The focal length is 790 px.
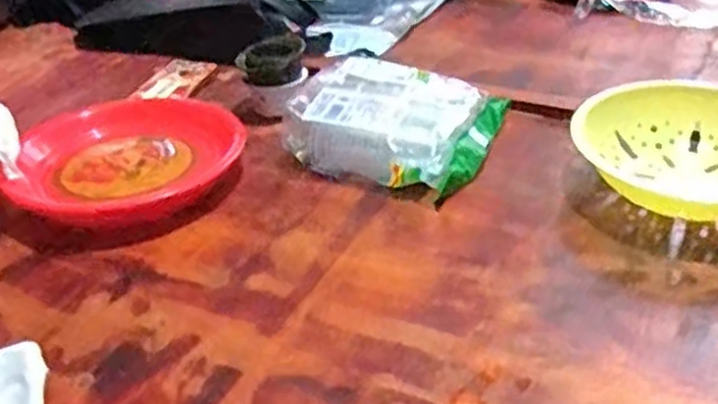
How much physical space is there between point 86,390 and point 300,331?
0.18m

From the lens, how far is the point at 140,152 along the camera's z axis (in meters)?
0.92

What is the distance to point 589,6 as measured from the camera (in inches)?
46.14

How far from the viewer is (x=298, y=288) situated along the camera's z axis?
0.73 meters

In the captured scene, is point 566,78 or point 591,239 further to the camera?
point 566,78

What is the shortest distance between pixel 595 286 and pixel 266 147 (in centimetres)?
43.0

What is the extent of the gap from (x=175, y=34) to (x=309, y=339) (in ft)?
2.19

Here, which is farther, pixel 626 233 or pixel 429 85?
pixel 429 85

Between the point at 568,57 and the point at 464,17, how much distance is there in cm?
21.9

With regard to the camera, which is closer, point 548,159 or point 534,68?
point 548,159

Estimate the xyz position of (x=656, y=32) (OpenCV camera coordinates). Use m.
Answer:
(0.439, -0.249, 1.132)

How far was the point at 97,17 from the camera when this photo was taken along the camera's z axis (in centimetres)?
124.7

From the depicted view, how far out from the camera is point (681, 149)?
2.881 ft

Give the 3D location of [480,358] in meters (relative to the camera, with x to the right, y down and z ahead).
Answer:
(0.100, 0.129, 0.642)

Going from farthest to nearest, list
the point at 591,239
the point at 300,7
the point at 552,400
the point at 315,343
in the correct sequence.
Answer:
the point at 300,7, the point at 591,239, the point at 315,343, the point at 552,400

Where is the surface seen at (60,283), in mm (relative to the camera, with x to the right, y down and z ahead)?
(-282, 77, 762)

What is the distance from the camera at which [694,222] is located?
30.38 inches

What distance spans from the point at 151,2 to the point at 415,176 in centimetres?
58.7

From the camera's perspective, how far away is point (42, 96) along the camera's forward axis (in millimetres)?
1118

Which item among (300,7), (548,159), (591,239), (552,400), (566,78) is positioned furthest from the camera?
(300,7)

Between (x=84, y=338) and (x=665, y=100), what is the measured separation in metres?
0.68

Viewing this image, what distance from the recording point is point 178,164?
2.970 feet

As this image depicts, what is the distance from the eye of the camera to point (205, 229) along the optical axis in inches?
32.31
